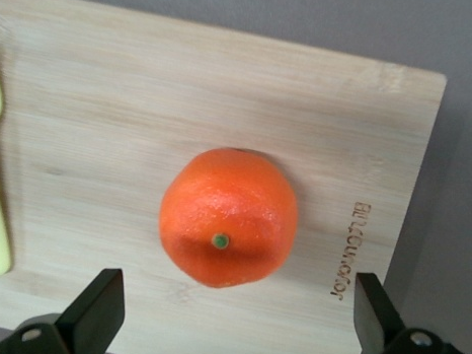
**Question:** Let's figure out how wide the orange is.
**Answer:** The orange measures 0.073 m across.

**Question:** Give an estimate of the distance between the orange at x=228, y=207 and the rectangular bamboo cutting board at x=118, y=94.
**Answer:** The segment joining the orange at x=228, y=207 and the rectangular bamboo cutting board at x=118, y=94 has a length of 0.104 m.

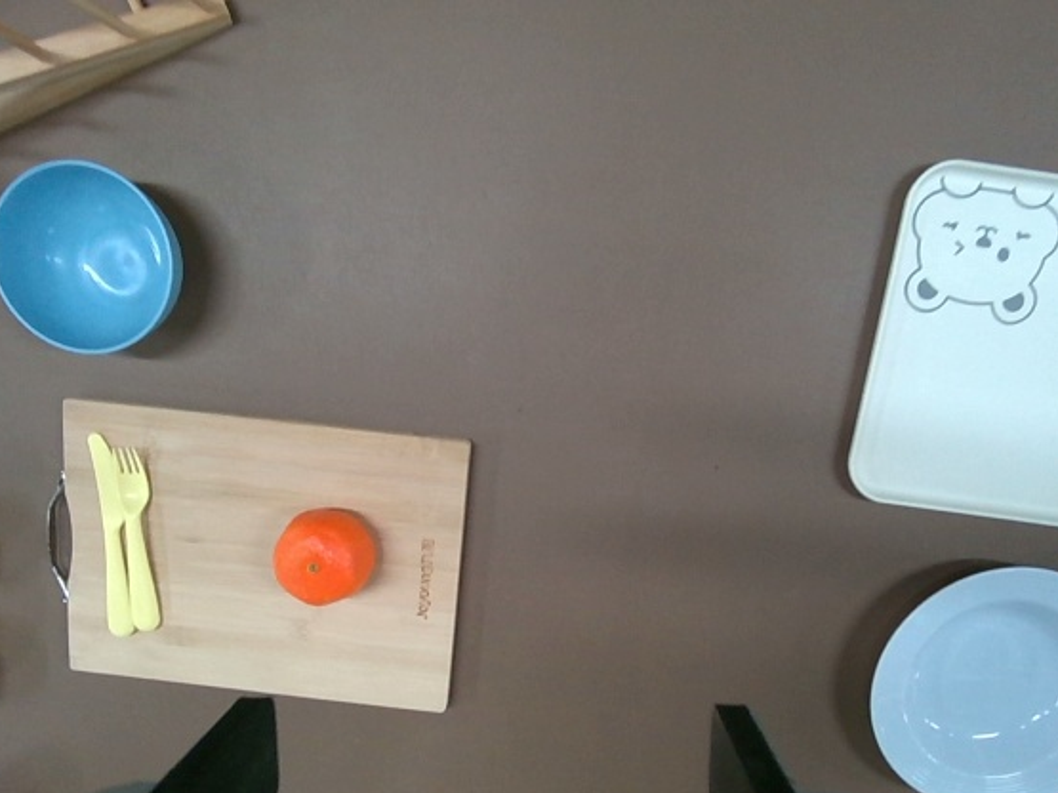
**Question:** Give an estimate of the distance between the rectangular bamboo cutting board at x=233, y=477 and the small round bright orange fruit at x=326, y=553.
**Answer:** The segment joining the rectangular bamboo cutting board at x=233, y=477 and the small round bright orange fruit at x=326, y=553 has a length of 0.117 m.

